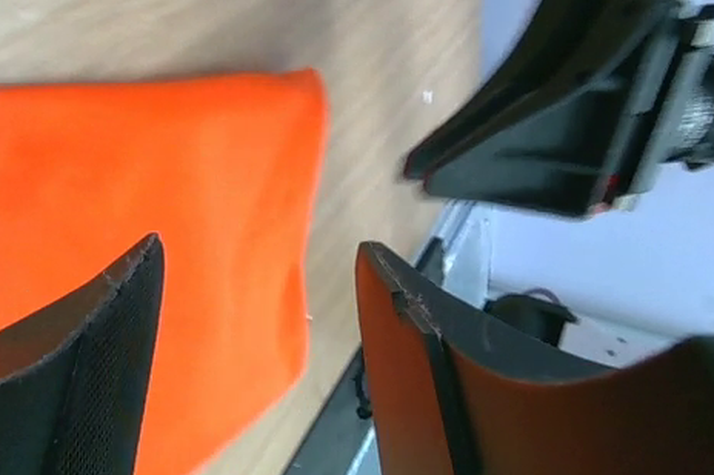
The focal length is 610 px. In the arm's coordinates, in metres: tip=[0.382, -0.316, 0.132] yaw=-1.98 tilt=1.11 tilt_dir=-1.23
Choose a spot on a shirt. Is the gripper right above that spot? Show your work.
Shirt: at (106, 200)
Where the gripper would land: (29, 191)
Gap right in the image ≈ 0.028 m
Gap up in the image ≈ -0.009 m
Image right, in the arm's axes = (cos(yaw), sin(yaw)) = (cos(-1.98), sin(-1.98)) = (-0.398, -0.917)
Image up, in the arm's axes = (-sin(yaw), cos(yaw)) = (0.917, -0.398)
Move = gap right · image right + gap up · image up = 0.028 · (-0.398, -0.917) + (-0.009) · (0.917, -0.398) = (-0.019, -0.022) m
New position = tip + move = (0.382, -0.316) + (-0.019, -0.022) = (0.363, -0.338) m
Length of the move = √((-0.019)² + (-0.022)²) = 0.029 m
Lined up (within 0.02 m)? 0.029 ≥ 0.02, so no
